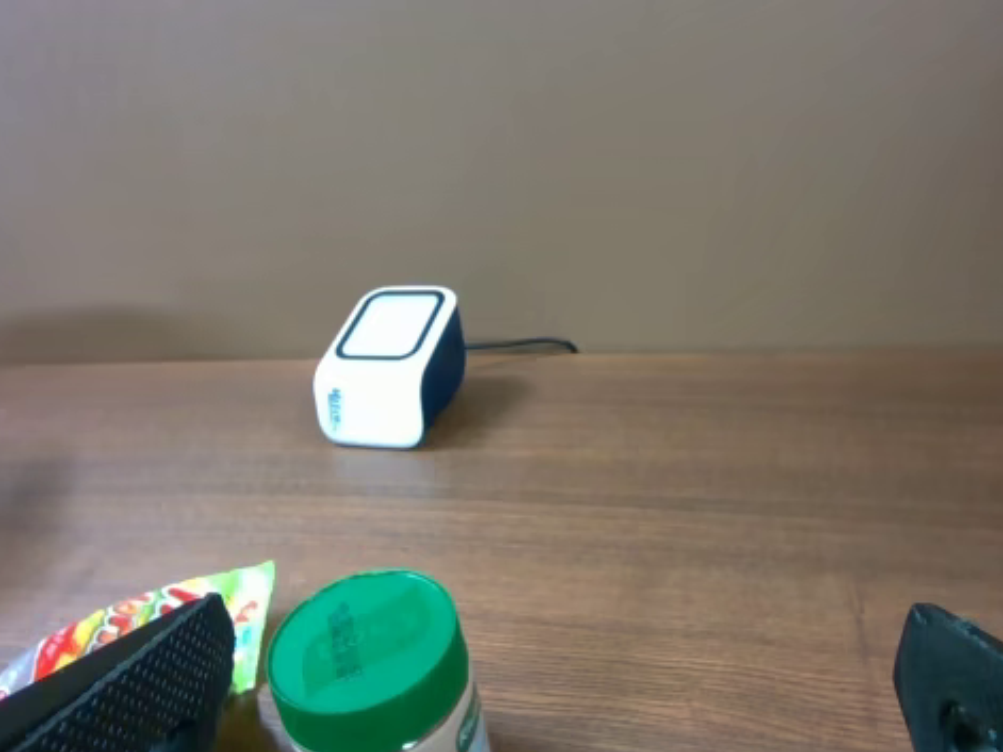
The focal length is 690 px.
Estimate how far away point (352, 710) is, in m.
0.207
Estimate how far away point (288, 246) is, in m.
0.657
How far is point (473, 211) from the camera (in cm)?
60.9
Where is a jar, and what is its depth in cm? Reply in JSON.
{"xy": [369, 663], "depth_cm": 22.2}
